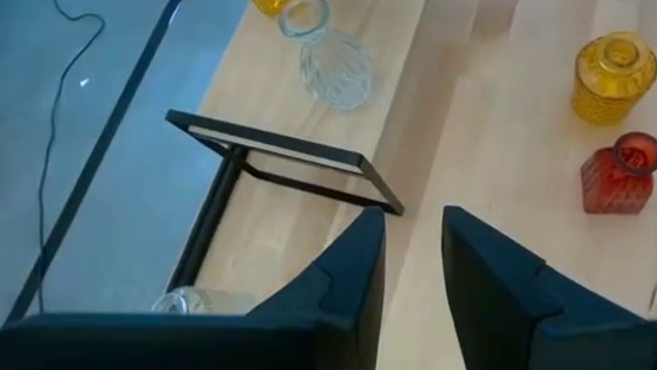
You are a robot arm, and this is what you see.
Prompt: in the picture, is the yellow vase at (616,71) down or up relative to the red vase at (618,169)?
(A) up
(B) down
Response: A

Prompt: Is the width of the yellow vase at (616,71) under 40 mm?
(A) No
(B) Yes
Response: A

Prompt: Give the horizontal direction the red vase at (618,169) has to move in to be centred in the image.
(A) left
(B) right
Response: A

